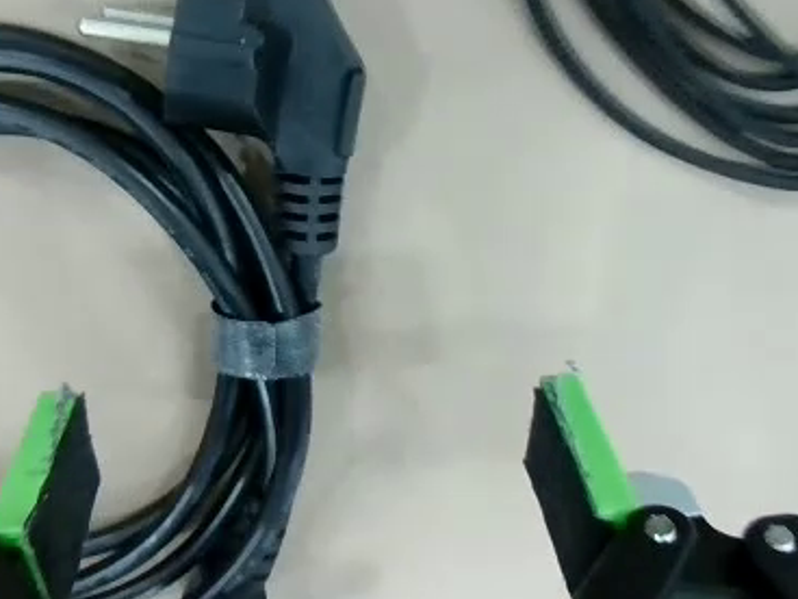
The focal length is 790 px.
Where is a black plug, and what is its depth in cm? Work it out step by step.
Pixel: (263, 66)
Edge pixels: (213, 129), (336, 12)
Size in the image = √((336 - 213)² + (129 - 12)²) = 170 px
True size ≈ 3.2 cm
Depth = focal length · true size / size in the image = 790 · 3.2 / 170 = 14.9 cm
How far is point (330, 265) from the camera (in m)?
0.176
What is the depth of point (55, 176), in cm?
16.9
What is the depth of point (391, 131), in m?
0.173
